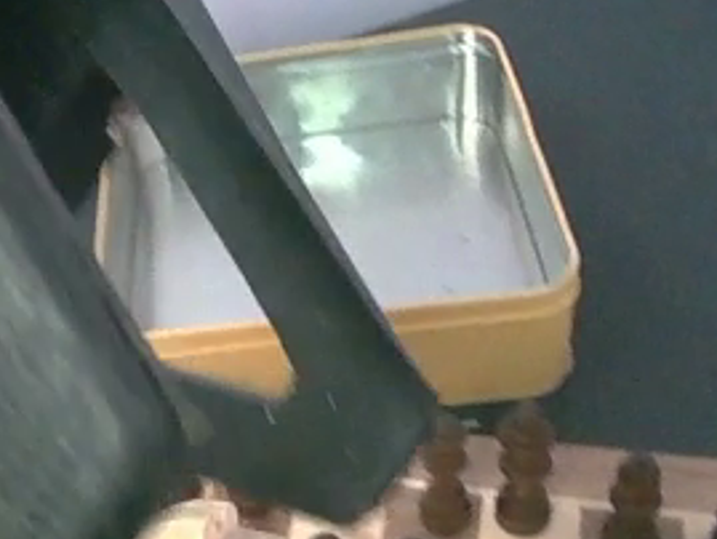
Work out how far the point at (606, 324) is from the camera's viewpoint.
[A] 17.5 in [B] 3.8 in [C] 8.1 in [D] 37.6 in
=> A
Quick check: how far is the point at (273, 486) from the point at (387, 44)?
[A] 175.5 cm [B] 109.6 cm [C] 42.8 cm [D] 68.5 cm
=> C
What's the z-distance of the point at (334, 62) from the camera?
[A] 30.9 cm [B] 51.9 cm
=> B
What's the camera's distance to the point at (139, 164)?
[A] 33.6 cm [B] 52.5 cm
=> B
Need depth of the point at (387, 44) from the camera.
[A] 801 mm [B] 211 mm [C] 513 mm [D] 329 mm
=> C
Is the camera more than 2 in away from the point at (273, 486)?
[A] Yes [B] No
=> A
